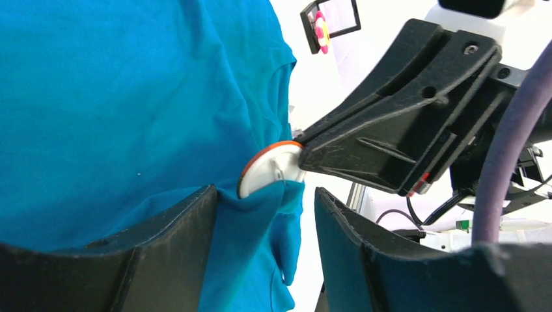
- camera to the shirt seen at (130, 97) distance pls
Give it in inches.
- 7 in.
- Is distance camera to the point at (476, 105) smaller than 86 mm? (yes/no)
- No.
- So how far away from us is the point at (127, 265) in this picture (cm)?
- 6 cm.
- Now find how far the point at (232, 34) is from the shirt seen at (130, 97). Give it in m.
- 0.14 m.
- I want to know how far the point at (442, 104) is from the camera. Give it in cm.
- 16 cm.
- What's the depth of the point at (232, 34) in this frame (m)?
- 0.28 m.
